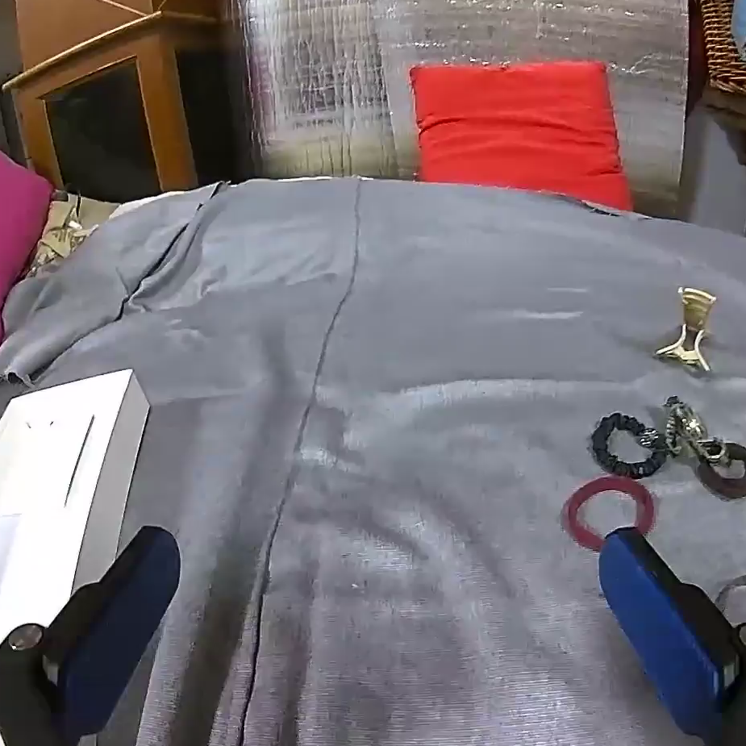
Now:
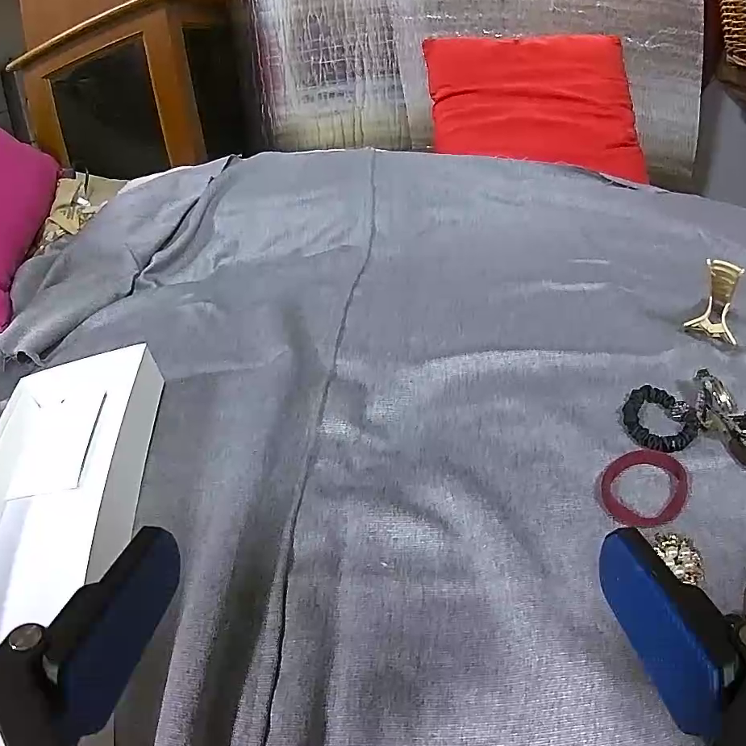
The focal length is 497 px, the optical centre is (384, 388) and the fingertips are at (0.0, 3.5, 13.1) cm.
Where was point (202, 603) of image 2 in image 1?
[180, 619]
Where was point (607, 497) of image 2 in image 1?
[573, 522]
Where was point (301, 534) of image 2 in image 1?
[276, 555]
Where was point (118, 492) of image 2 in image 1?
[103, 512]
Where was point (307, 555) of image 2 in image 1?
[282, 575]
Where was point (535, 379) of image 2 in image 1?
[507, 406]
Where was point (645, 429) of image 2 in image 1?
[614, 456]
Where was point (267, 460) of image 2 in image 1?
[246, 484]
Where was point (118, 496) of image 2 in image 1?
[103, 516]
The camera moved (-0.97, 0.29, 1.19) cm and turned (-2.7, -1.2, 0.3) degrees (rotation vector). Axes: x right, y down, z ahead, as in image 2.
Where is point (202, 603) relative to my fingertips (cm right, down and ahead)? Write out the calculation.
Match in image 1: (180, 619)
Lens distortion: too large to triangulate
Depth ≈ 22.9 cm
Right of the camera ≈ -9.5 cm
Down from the camera ≈ 11.2 cm
From the fingertips = (right, down, depth) - fingertips = (-9.5, 11.2, 22.9) - (0.0, 3.5, 13.1) = (-9.5, 7.7, 9.8) cm
Between the fingers? no
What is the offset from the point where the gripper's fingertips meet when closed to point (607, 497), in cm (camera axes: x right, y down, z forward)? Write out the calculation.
Match in image 1: (573, 522)
Lens distortion: too large to triangulate
Depth ≈ 25.3 cm
Right of the camera ≈ 12.4 cm
Down from the camera ≈ 6.1 cm
From the fingertips = (right, down, depth) - fingertips = (12.4, 6.1, 25.3) - (0.0, 3.5, 13.1) = (12.4, 2.6, 12.2) cm
Between the fingers? no
